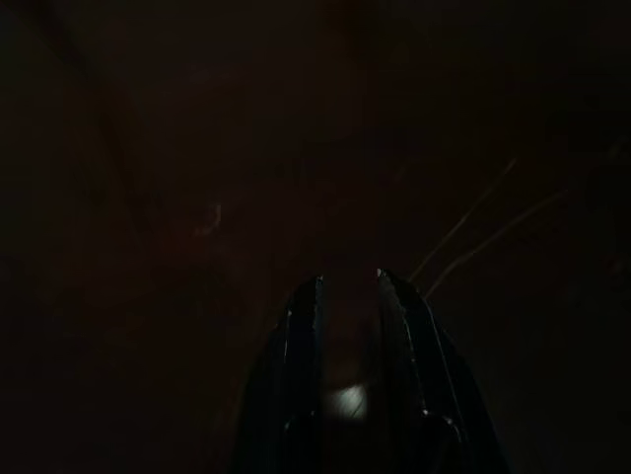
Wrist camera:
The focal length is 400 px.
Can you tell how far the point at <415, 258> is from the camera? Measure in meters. Approximately 0.149 meters.
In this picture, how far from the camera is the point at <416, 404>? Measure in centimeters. It's about 6.9 centimeters away.
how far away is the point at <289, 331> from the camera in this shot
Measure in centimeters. Roughly 8.3 centimeters from the viewpoint.
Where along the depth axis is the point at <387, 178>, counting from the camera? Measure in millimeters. Looks like 171 millimeters.
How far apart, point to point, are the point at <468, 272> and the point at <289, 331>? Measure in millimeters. It's about 86 millimeters.
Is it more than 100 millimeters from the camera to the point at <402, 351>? no
